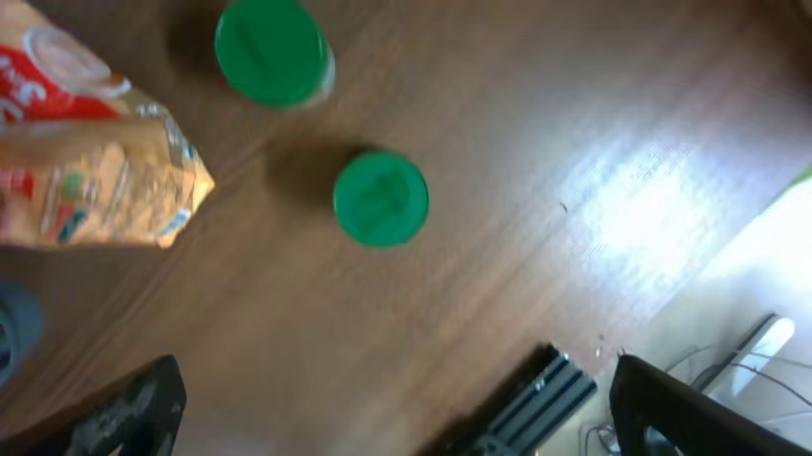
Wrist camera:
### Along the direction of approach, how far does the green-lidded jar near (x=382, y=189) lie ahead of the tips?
18.9 centimetres

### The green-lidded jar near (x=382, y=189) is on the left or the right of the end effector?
left

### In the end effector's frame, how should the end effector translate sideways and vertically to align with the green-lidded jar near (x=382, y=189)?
left by 1.4 centimetres, down by 2.1 centimetres

